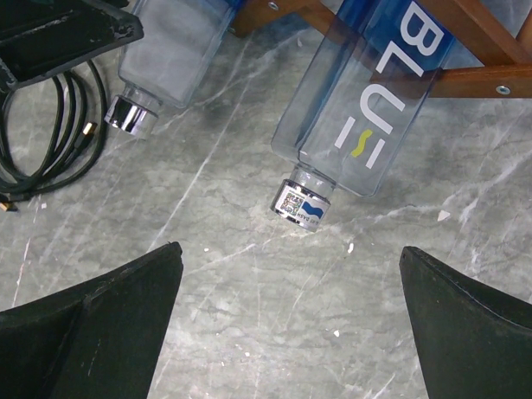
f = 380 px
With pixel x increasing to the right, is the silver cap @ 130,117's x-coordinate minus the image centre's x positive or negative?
negative
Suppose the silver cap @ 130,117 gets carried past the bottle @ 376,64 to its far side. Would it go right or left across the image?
right
